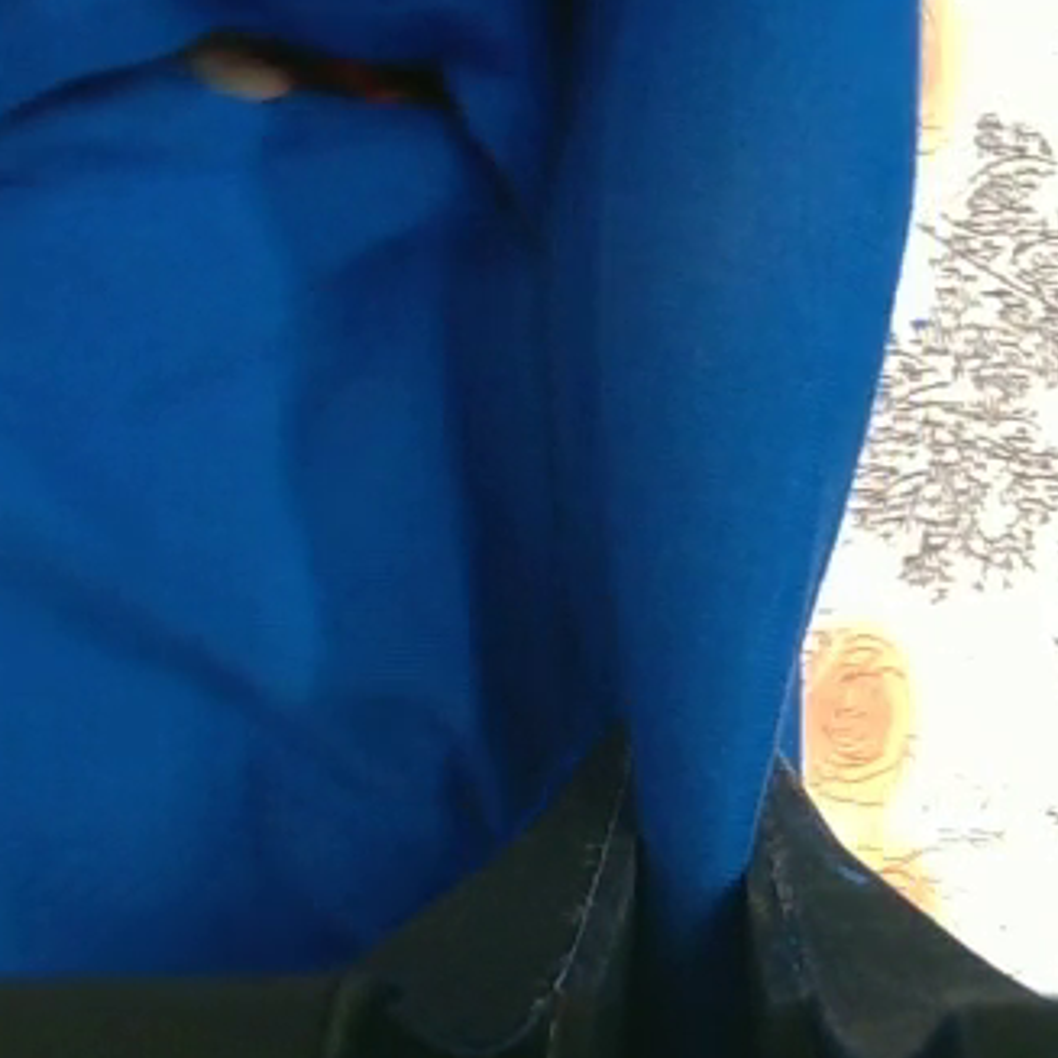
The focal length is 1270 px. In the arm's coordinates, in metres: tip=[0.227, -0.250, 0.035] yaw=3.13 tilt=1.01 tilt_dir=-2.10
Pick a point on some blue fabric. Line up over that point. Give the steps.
Blue fabric: at (215, 486)
Spot straight below the gripper: (586, 744)
Gap right in the image ~ -0.050 m
Gap up in the image ~ 0.032 m
Image right, in the arm's axes = (cos(yaw), sin(yaw)) = (cos(3.13), sin(3.13)) = (-1.000, 0.012)
Image up, in the arm's axes = (-sin(yaw), cos(yaw)) = (-0.012, -1.000)
Move = gap right * image right + gap up * image up = -0.050 * (-1.000, 0.012) + 0.032 * (-0.012, -1.000) = (0.050, -0.033) m
Target = tip + move = (0.227, -0.250) + (0.050, -0.033) = (0.277, -0.283) m
Distance to move = sqrt(0.050**2 + (-0.033)**2) = 0.060 m
Lined up before the move (within 0.02 m)? 0.060 >= 0.02, so no
